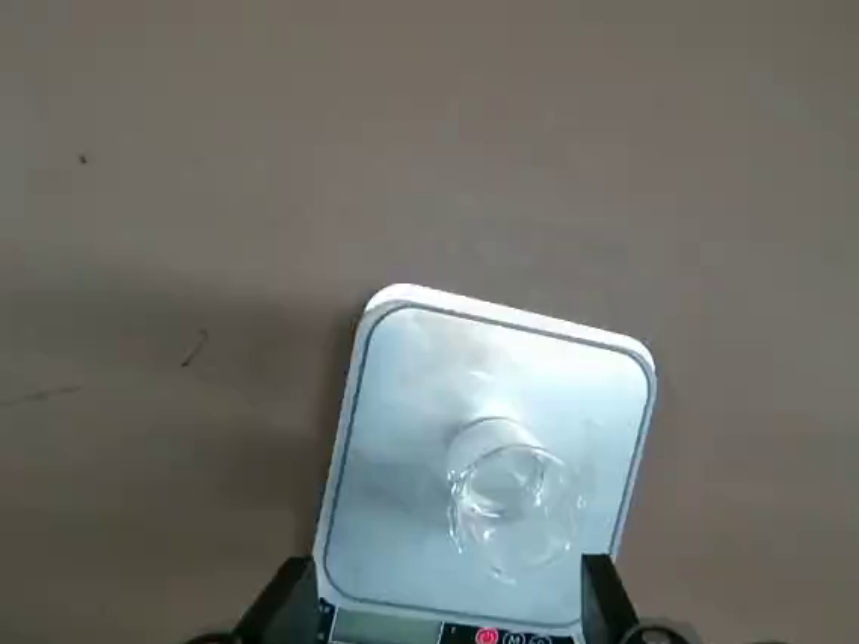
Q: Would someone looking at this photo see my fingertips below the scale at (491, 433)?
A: yes
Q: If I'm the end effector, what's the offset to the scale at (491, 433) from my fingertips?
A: right by 0.011m / up by 0.010m / forward by 0.113m
